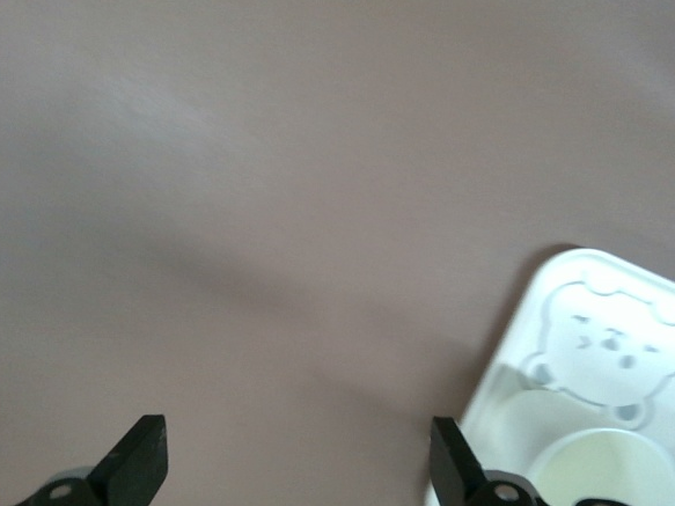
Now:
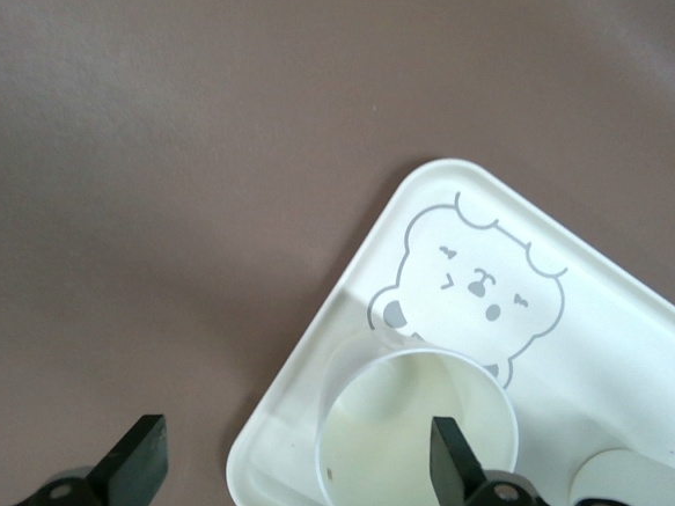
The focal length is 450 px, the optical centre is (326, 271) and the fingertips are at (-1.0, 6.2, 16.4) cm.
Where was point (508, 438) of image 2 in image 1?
[671, 493]
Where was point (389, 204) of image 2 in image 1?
[528, 289]
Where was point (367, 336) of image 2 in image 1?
[526, 397]
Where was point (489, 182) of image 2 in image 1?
[610, 261]
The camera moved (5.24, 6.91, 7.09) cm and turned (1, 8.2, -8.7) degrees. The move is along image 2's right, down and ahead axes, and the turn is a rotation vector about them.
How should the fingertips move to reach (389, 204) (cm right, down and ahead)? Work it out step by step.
Same point in image 1: (528, 289)
Lens distortion: small
Corrected for the turn = (528, 289) rotated by (-1, -8.2, 8.7) degrees = (450, 320)
Shift in y = 320 - 204 = 116 px
Pixels from centre = 320 - 271 = 49 px
Depth = (focal length · move down - pixels from centre · move ahead) / shift = (450 · 6.91 - 49 · 7.09) / 116 = (3109.5 - 347.41) / 116 = 2762.09 / 116 = 23.8 cm
Right of the camera = (x - centre x) · depth / focal length = (389 - 326) · 23.8 / 450 = 3.3 cm
Down from the camera = (y - centre y) · depth / focal length = (204 - 271) · 23.8 / 450 = -3.5 cm
From the fingertips = (right, down, depth) - fingertips = (3.3, -3.5, 23.8) - (-1.0, 6.2, 16.4) = (4.3, -9.7, 7.4) cm
Between the fingers? no
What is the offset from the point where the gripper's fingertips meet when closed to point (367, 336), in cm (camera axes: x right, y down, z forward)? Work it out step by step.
Same point in image 1: (526, 397)
Lens distortion: small
Corrected for the turn = (526, 397) rotated by (-1, -8.2, 8.7) degrees = (434, 422)
Shift in y = 422 - 336 = 86 px
Pixels from centre = 422 - 271 = 151 px
Depth = (focal length · move down - pixels from centre · move ahead) / shift = (450 · 6.91 - 151 · 7.09) / 86 = (3109.5 - 1070.59) / 86 = 2038.91 / 86 = 23.7 cm
Right of the camera = (x - centre x) · depth / focal length = (367 - 326) · 23.7 / 450 = 2.2 cm
Down from the camera = (y - centre y) · depth / focal length = (336 - 271) · 23.7 / 450 = 3.4 cm
From the fingertips = (right, down, depth) - fingertips = (2.2, 3.4, 23.7) - (-1.0, 6.2, 16.4) = (3.2, -2.8, 7.3) cm
Between the fingers? no
